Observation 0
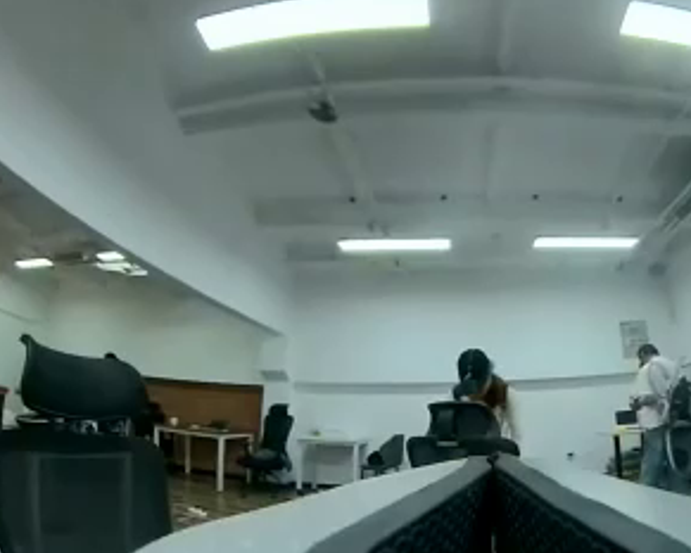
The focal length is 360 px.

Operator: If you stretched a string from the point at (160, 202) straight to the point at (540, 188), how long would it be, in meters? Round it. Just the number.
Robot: 3.7
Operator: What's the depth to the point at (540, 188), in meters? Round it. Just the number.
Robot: 3.4
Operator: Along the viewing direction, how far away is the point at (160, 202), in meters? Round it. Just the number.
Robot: 3.2
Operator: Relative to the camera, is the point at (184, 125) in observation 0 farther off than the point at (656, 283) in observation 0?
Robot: No
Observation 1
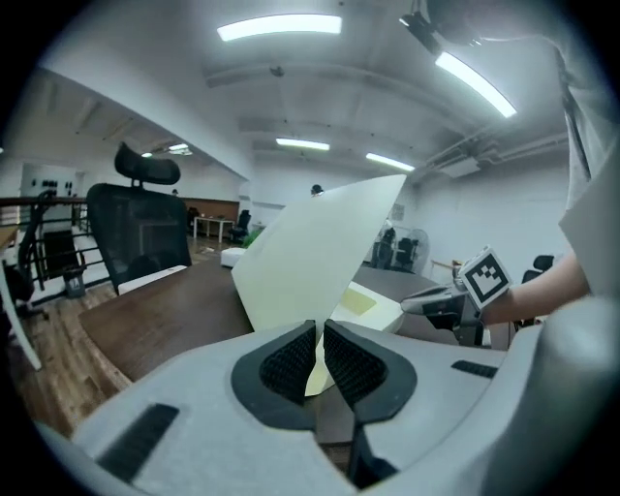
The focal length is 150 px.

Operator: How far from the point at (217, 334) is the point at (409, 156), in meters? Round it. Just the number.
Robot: 4.6
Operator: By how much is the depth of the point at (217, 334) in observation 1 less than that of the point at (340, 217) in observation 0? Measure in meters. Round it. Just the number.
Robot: 4.1
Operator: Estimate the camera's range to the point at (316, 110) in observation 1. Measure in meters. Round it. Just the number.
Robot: 2.5
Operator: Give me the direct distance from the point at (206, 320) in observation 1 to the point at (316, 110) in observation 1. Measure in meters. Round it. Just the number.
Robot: 3.8
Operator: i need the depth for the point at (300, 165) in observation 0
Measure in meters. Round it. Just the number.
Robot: 3.8
